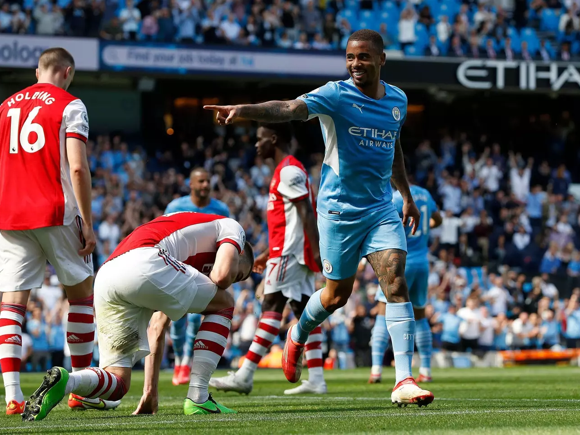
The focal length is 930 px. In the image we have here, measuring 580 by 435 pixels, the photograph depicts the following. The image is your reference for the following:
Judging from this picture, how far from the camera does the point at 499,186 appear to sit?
26614mm

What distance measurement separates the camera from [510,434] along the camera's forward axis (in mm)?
4392

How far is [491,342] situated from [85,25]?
1255 centimetres

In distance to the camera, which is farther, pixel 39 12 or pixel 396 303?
pixel 39 12

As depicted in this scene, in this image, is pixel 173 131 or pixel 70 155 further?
pixel 173 131

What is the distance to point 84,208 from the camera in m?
6.44

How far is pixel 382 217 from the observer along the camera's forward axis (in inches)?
255

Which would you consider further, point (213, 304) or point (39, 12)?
point (39, 12)

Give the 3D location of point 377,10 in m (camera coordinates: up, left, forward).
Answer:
(6.15, -2.60, 27.74)

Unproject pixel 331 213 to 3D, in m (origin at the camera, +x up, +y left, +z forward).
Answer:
(0.03, -0.29, 6.53)

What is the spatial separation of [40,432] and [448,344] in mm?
15385

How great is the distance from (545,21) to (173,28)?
1195 centimetres

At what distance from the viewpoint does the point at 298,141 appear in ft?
90.2

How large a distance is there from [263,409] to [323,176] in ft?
5.55

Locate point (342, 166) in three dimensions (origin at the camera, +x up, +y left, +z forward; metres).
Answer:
(0.35, -0.36, 6.43)

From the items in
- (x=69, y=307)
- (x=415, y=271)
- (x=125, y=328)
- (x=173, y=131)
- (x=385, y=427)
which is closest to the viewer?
(x=385, y=427)

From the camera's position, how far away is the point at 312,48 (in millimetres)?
25198

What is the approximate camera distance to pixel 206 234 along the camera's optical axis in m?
5.96

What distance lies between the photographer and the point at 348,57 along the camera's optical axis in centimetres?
641

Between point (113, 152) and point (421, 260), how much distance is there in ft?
45.9

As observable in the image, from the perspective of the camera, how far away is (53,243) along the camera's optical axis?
21.3 ft

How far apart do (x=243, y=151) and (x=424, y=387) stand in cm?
1660

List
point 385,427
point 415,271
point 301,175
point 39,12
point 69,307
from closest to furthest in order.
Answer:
point 385,427, point 69,307, point 301,175, point 415,271, point 39,12
